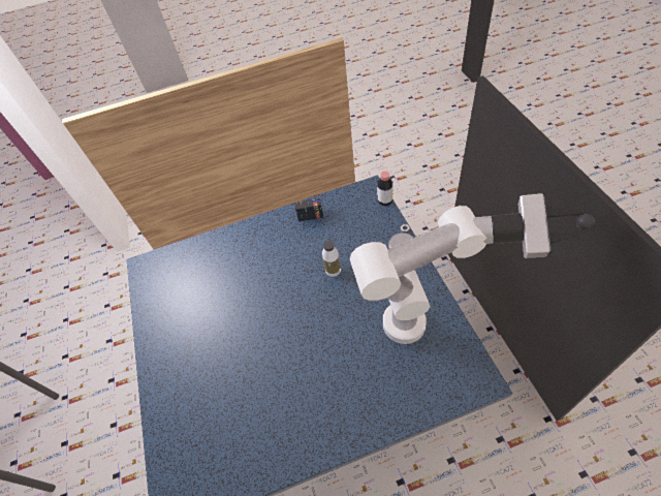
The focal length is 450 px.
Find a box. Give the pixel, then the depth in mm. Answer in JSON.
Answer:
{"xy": [309, 210], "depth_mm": 1470}

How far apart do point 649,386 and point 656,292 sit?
0.965 meters

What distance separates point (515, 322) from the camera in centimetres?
175.4

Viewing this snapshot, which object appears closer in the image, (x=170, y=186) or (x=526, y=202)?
(x=526, y=202)

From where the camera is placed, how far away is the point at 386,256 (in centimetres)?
98.0

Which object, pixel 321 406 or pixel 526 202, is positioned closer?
pixel 526 202

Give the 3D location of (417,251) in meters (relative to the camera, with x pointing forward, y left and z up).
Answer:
(1.014, -0.197, -0.008)

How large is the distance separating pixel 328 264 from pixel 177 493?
688 mm

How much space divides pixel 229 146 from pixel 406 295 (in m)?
0.946

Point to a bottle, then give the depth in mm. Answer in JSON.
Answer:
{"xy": [331, 258], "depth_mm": 1292}

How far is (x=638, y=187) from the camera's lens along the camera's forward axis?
7.623 ft

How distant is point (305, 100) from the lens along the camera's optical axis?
161.6cm

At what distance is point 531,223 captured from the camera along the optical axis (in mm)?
1049

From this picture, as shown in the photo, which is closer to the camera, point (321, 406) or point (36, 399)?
point (321, 406)

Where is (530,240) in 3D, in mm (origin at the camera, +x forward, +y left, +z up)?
(1041, -463, 18)

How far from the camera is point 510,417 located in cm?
173.0

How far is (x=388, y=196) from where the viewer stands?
147.8cm

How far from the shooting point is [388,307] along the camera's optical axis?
1.248m

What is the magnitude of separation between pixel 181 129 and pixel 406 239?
84.8 centimetres
